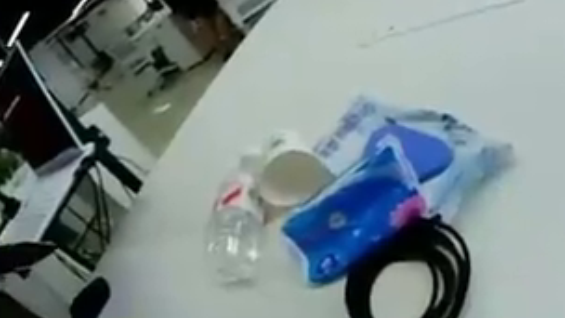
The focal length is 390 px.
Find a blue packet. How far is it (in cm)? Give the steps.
Position in the image: (385, 183)
Edges: (301, 257), (415, 169)
Apparent size = √((415 - 301)² + (257 - 169)²) = 144 px
Physical size ≈ 13.8 cm
Depth = focal length × physical size / apparent size = 390 × 13.8 / 144 = 37.4 cm
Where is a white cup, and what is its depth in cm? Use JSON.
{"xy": [292, 170], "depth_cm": 43.5}
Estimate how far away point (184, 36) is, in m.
4.057
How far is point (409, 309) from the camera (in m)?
0.292
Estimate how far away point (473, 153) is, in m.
0.351
